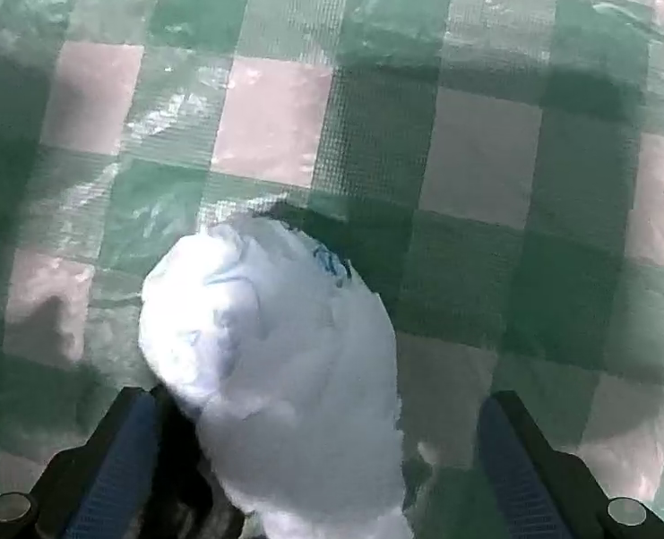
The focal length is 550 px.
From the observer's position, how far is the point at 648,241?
133mm

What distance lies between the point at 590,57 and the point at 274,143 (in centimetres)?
9.1

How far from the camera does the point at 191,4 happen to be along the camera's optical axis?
15.0 cm

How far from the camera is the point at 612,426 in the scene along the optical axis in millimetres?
136

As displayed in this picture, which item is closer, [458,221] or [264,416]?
[264,416]

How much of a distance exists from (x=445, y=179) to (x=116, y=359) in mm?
107

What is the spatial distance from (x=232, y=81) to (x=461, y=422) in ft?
0.376

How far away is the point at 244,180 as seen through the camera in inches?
5.93

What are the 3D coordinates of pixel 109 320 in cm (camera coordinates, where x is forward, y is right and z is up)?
(15.5, -6.6, -1.5)

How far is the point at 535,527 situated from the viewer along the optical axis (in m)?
0.081

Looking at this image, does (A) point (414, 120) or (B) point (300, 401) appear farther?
(A) point (414, 120)

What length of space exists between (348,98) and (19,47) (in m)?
0.113

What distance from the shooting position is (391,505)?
0.116 metres

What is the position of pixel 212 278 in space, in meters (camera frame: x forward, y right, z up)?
(0.106, -0.023, -0.002)

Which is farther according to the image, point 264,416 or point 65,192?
point 65,192

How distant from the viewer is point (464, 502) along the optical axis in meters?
0.142

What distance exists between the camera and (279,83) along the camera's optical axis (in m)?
0.148

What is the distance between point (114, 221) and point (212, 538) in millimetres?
94

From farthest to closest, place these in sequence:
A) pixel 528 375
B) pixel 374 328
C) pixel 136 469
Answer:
pixel 528 375, pixel 374 328, pixel 136 469

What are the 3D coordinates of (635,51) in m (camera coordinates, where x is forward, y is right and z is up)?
(0.128, 0.085, 0.060)

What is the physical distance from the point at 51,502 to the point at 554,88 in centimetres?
14.8

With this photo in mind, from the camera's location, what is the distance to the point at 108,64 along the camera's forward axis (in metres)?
0.153

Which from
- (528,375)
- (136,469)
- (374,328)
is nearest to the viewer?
(136,469)
